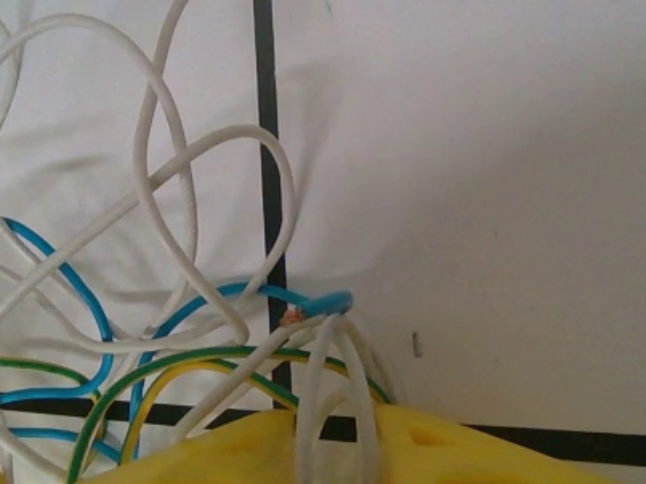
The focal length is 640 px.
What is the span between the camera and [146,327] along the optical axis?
124 millimetres

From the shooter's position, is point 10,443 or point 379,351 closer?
point 379,351

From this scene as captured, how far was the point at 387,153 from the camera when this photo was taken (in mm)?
100

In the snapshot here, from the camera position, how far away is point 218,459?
76 mm

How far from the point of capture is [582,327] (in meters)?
0.086

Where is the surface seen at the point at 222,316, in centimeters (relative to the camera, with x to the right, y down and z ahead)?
(-1.8, 1.3, 11.3)

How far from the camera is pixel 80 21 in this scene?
0.442ft

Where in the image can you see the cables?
(127, 298)

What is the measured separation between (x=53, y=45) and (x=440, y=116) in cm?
9.3

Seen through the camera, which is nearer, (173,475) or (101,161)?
(173,475)

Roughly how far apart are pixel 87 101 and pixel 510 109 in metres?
0.089

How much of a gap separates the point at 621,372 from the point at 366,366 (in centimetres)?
3.6

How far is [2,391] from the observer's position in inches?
5.73

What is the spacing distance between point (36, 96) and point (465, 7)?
0.099m

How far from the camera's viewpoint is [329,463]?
4.09 inches

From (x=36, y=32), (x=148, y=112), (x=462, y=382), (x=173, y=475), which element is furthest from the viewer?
(x=36, y=32)

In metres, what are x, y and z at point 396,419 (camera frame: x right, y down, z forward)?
(0.010, 0.024, 0.086)

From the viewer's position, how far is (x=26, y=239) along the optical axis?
0.462ft
